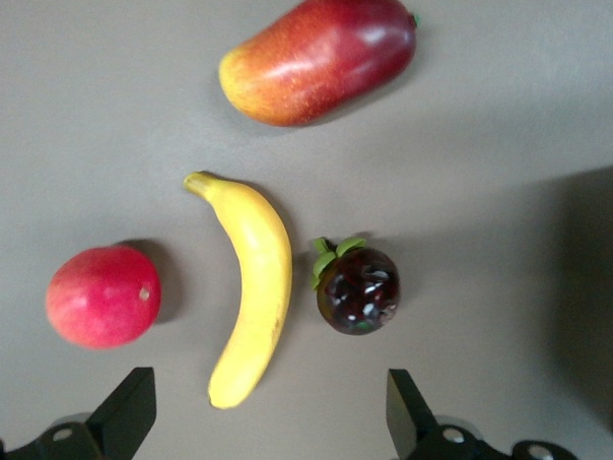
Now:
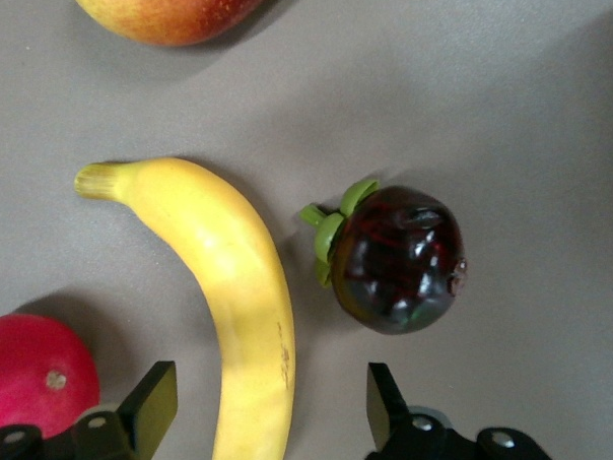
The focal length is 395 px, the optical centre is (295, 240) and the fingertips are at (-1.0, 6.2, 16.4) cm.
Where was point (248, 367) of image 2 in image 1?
[253, 324]
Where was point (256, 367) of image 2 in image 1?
[257, 325]
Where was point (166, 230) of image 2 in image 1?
[231, 229]
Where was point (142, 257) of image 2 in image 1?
[208, 235]
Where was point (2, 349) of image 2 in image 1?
[121, 268]
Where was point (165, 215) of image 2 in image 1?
[233, 222]
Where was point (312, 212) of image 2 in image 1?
[320, 244]
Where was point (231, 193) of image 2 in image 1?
[276, 220]
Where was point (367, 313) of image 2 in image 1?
[330, 315]
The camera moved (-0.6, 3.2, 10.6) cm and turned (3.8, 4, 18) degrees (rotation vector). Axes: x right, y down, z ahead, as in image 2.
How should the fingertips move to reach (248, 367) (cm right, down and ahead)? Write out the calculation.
In image 1: (253, 324)
Lens distortion: small
Without the rotation = (253, 324) rotated by (-3.8, -4, -18) degrees = (257, 366)
Shift in x = 257 - 248 = 9 px, too small to triangulate
Depth by eye ~ 17.6 cm
Right of the camera = (x - centre x) * depth / focal length = (248 - 295) * 17.6 / 395 = -2.1 cm
Down from the camera = (y - centre y) * depth / focal length = (367 - 240) * 17.6 / 395 = 5.7 cm
From the fingertips = (right, down, depth) - fingertips = (-2.1, 5.7, 17.6) - (-1.0, 6.2, 16.4) = (-1.1, -0.5, 1.2) cm
Between the fingers? maybe
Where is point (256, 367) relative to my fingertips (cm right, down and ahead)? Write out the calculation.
In image 1: (257, 325)
Lens distortion: small
Without the rotation = (257, 325) rotated by (-3.8, -4, -18) degrees = (262, 365)
Shift in x = 262 - 256 = 6 px, too small to triangulate
Depth by eye ~ 17.6 cm
Right of the camera = (x - centre x) * depth / focal length = (256 - 295) * 17.6 / 395 = -1.7 cm
Down from the camera = (y - centre y) * depth / focal length = (367 - 240) * 17.6 / 395 = 5.7 cm
From the fingertips = (right, down, depth) - fingertips = (-1.7, 5.7, 17.6) - (-1.0, 6.2, 16.4) = (-0.7, -0.5, 1.2) cm
Between the fingers? maybe
